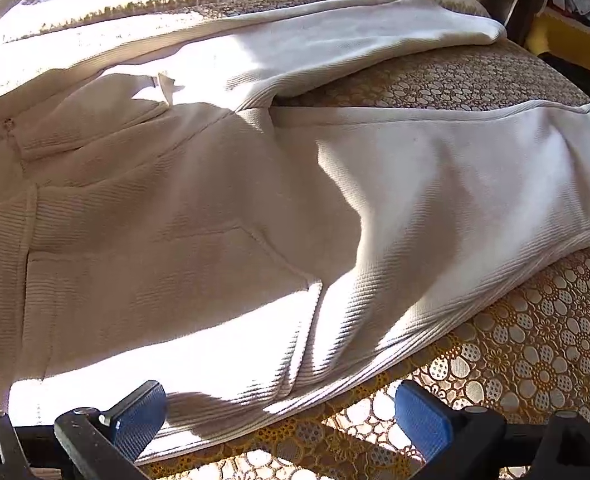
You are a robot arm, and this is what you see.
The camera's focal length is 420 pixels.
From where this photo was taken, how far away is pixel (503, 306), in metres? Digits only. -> 0.222
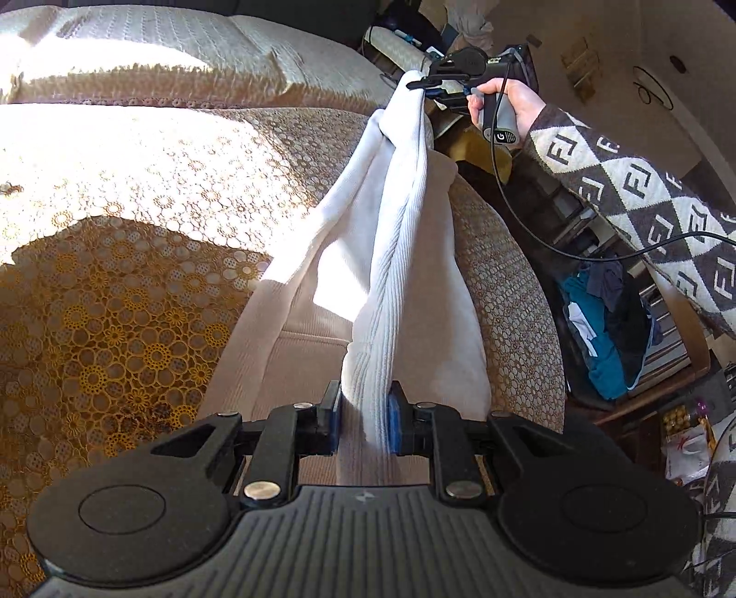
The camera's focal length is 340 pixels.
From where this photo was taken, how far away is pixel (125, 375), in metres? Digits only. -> 0.171
